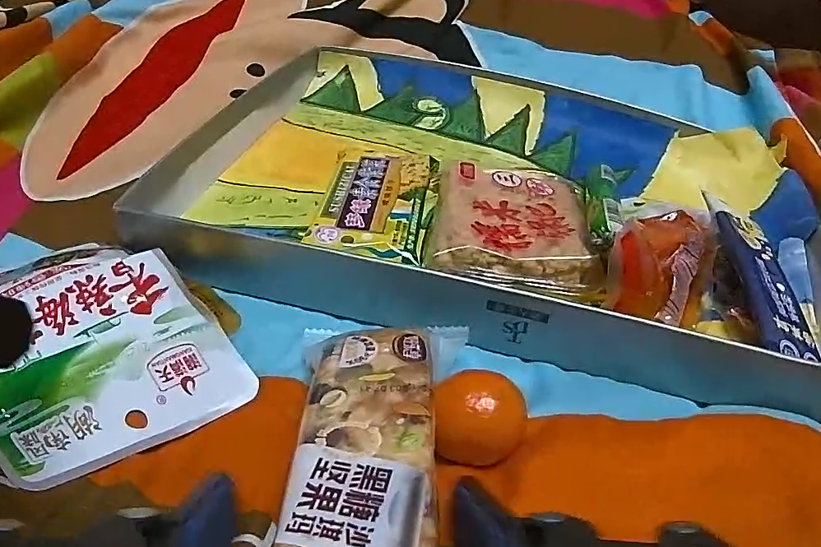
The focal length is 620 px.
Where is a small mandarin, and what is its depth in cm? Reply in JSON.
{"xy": [480, 412], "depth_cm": 18.5}
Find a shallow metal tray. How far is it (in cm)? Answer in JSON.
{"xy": [599, 341], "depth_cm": 21.7}
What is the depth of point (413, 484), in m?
0.122
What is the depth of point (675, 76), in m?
0.414
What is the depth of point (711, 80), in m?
0.415
